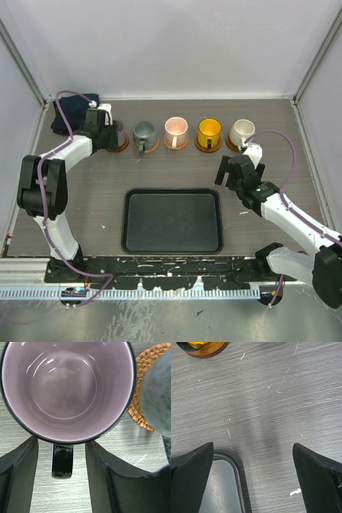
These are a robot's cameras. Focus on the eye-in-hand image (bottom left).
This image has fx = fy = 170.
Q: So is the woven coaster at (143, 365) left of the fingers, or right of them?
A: Right.
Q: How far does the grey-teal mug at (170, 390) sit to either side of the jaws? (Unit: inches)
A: Right by 3.3 in.
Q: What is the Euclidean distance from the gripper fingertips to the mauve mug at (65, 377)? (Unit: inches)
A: 2.1 in.
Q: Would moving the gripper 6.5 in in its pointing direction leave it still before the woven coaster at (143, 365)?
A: Nope.
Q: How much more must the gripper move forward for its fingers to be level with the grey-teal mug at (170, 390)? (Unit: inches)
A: 0.7 in.
